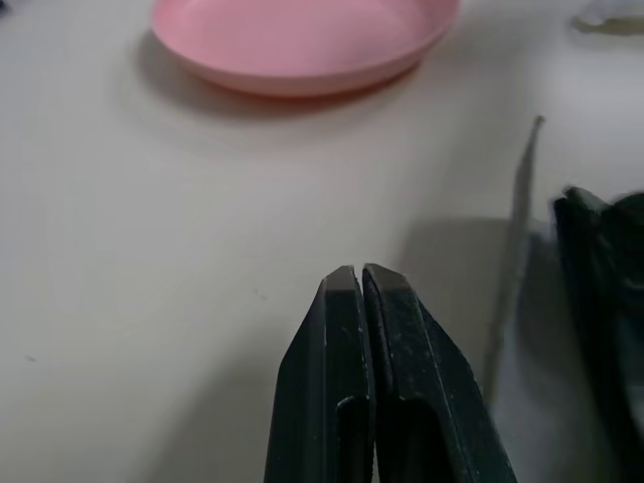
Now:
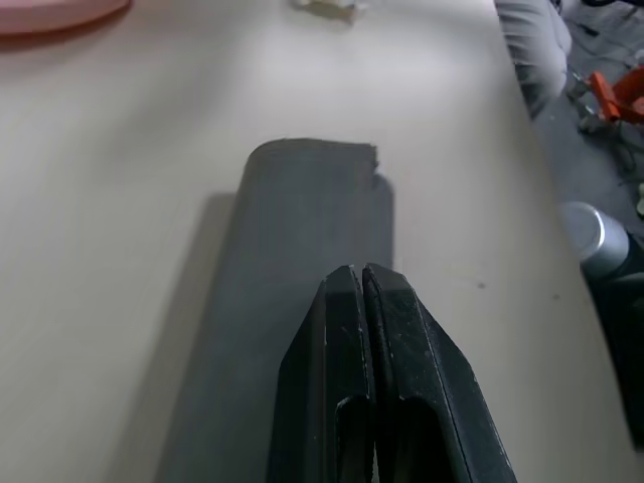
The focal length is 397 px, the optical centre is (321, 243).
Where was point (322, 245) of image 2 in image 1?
out of view
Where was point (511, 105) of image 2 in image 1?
out of view
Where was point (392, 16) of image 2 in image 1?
out of view
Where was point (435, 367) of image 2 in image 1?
on the gripper
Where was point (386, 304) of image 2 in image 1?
on the gripper
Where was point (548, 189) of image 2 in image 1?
out of view
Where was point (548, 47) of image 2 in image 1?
out of view
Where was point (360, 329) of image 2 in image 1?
on the gripper
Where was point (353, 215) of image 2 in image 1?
out of view
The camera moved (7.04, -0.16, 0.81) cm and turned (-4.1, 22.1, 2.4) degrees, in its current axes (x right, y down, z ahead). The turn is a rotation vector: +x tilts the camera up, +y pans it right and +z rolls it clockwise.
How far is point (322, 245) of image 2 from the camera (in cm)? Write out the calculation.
Match in image 1: out of view, so can't triangulate
Depth by eye ≈ 12.3 cm
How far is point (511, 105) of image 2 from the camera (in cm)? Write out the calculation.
Match in image 1: out of view, so can't triangulate
Depth by eye ≈ 25.8 cm
